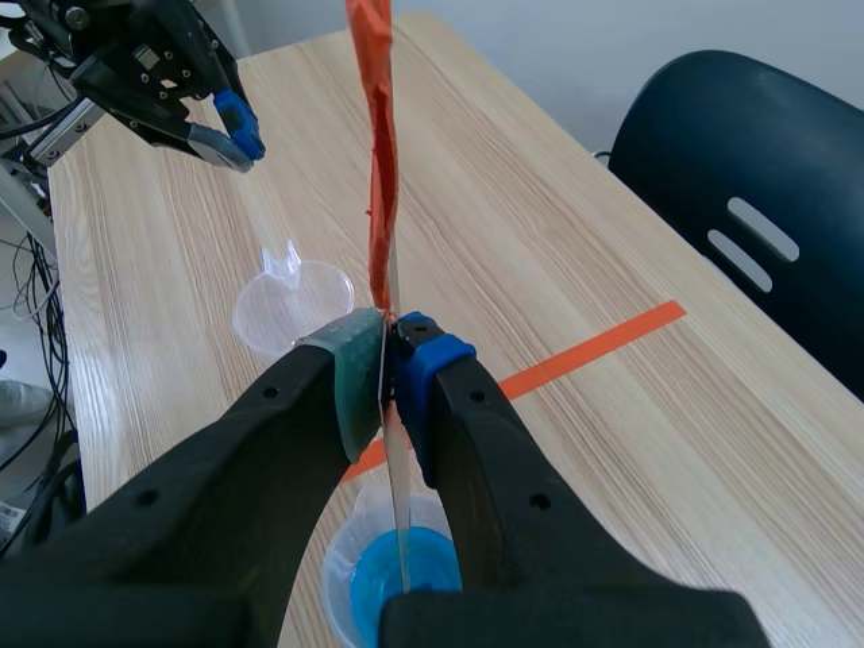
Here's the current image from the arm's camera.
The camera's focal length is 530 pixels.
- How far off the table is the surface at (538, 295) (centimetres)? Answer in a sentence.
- Measured up from the table, the surface at (538, 295) is at 0.0cm.
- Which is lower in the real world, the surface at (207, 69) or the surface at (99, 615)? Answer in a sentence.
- Of the surface at (207, 69) and the surface at (99, 615), the surface at (207, 69) is lower.
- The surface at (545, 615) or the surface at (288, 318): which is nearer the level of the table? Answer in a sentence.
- Of the surface at (545, 615) and the surface at (288, 318), the surface at (288, 318) is lower.
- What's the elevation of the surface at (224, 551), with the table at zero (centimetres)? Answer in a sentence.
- Measured up from the table, the surface at (224, 551) is at 33.8cm.
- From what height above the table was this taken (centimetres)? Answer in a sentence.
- The lens's height over the table is 41.2cm.
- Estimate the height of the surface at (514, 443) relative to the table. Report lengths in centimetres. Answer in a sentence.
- Relative to the table, the height of the surface at (514, 443) is 33.8cm.
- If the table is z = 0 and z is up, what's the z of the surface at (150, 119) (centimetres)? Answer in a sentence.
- Measured up from the table, the surface at (150, 119) is at 25.2cm.
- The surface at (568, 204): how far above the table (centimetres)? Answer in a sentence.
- The surface at (568, 204) is 0.0cm above the table.
